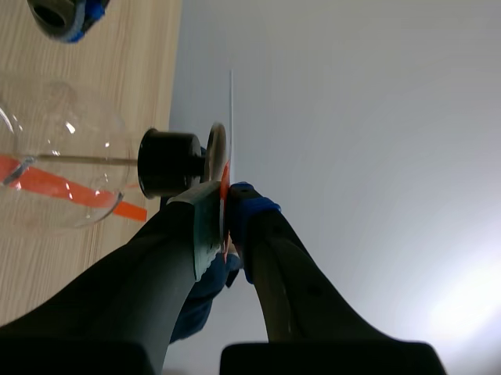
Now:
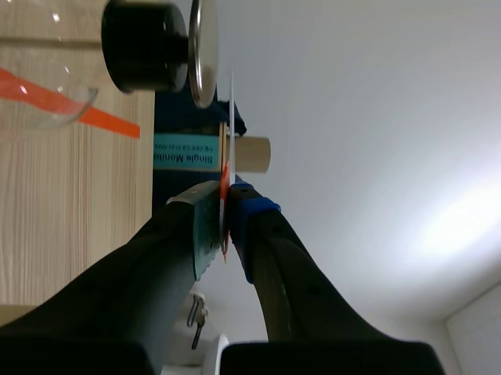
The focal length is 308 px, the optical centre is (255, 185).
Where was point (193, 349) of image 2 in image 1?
out of view
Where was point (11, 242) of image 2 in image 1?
hidden
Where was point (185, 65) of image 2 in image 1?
[199, 176]
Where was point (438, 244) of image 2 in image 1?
[449, 331]
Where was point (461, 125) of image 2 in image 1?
[452, 207]
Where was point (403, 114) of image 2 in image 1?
[395, 197]
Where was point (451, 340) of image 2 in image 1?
out of view
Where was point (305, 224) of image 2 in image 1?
hidden
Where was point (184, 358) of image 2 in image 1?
out of view
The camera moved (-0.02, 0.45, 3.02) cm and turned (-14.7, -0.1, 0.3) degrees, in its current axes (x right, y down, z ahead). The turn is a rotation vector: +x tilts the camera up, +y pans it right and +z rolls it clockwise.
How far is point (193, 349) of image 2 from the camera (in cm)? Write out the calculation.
In image 1: out of view, so can't triangulate
Depth: about 231.7 cm
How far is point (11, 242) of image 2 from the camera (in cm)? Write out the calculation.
In image 1: hidden, so can't triangulate
Depth: about 22.1 cm
